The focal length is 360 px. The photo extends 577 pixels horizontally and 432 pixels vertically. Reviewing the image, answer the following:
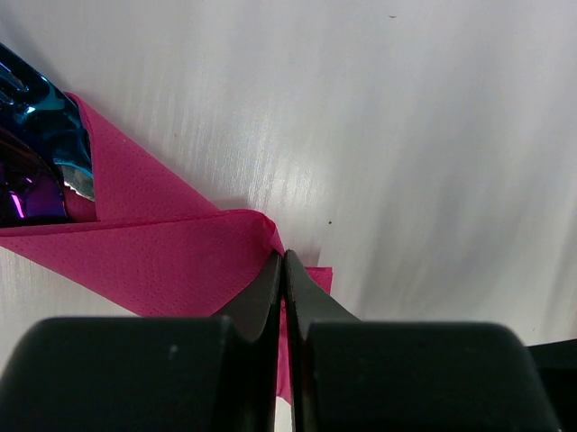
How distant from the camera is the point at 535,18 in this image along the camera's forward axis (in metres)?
0.170

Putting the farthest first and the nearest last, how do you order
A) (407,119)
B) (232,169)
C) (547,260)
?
(547,260) > (407,119) > (232,169)

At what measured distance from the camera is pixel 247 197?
0.482ft

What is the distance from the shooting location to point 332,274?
0.174 m

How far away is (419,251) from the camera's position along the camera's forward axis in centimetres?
19.5

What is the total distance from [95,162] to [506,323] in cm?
27.6

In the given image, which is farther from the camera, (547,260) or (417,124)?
(547,260)

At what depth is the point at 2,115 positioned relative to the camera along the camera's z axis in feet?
0.337

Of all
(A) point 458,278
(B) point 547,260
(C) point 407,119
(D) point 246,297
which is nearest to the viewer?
(D) point 246,297

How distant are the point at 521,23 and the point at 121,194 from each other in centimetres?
19.6

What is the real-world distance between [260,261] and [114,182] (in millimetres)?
65

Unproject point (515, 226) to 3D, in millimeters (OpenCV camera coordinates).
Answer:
(140, 5, 218)

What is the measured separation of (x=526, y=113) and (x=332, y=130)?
4.63 inches

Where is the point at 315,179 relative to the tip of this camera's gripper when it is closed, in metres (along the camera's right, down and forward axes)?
(0.015, -0.035, 0.006)

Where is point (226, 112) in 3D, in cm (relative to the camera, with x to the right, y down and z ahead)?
(-2.3, -3.9, 13.2)

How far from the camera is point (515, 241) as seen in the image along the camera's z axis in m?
0.223

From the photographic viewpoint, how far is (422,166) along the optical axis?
175 millimetres

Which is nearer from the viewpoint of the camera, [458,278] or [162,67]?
[162,67]

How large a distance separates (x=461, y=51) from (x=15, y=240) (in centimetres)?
19.3

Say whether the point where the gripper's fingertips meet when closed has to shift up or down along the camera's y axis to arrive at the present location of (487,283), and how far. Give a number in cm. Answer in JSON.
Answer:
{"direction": "down", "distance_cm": 2.5}

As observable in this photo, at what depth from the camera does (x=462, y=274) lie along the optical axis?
0.704 feet

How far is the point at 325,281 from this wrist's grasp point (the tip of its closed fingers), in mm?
34

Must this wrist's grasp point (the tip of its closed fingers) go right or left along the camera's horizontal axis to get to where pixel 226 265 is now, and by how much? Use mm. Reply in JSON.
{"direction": "left", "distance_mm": 23}

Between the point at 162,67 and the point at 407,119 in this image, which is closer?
the point at 162,67

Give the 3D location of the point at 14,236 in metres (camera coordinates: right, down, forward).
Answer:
(-0.089, 0.006, 0.113)

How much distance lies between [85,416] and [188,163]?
11.3 centimetres

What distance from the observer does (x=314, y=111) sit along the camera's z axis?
0.475 ft
